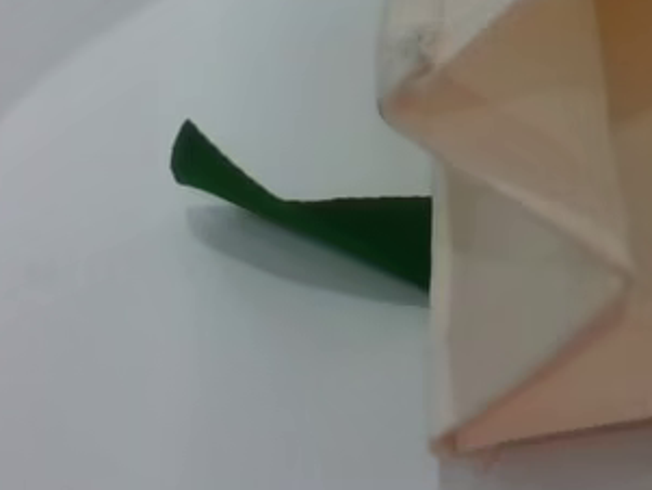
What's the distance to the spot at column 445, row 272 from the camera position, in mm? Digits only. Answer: 315
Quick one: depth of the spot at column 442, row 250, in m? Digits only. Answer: 0.318
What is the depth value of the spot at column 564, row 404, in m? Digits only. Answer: 0.285
